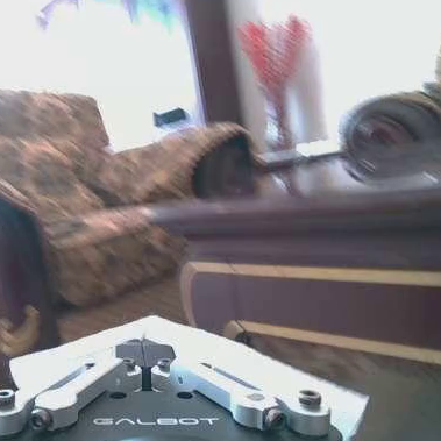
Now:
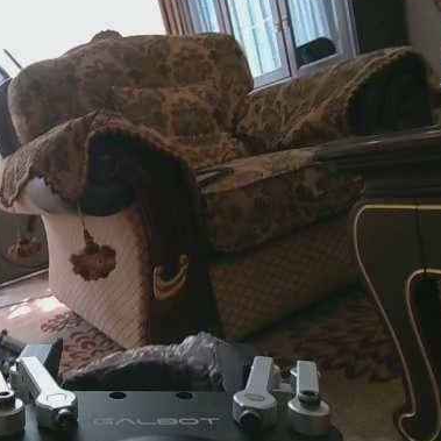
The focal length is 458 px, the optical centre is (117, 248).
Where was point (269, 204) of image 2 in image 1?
[118, 259]
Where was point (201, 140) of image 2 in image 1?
[60, 192]
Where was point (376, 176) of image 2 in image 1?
[200, 240]
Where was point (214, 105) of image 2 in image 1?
[74, 160]
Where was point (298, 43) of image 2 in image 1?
[157, 110]
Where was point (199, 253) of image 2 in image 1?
[49, 306]
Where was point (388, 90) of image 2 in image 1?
[223, 160]
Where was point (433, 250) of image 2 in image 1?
[246, 308]
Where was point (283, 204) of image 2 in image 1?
[131, 259]
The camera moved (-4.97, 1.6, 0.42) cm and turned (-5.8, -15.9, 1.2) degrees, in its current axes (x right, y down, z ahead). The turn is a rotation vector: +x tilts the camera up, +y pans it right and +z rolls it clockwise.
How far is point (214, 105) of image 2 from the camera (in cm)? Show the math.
In image 1: (74, 160)
Lens distortion: small
Without the rotation = (74, 160) rotated by (5.8, 15.9, -1.2) degrees = (200, 109)
Disparity in x = 200 - 214 = -14 px
Pixels from centre = 200 - 117 = 83 px
Depth = (focal length * move right - pixels from centre * move ahead) / disparity = (458 * (-4.97) - 83 * 0.42) / (-14) = (-2276.26 - 34.86) / (-14) = -2311.12 / (-14) = 165.1 cm
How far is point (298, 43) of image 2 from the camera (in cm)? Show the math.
In image 1: (157, 110)
Lens distortion: small
Without the rotation = (157, 110) rotated by (5.8, 15.9, -1.2) degrees = (292, 44)
Disparity in x = 292 - 298 = -6 px, too small to triangulate
Depth by eye: about 278.3 cm
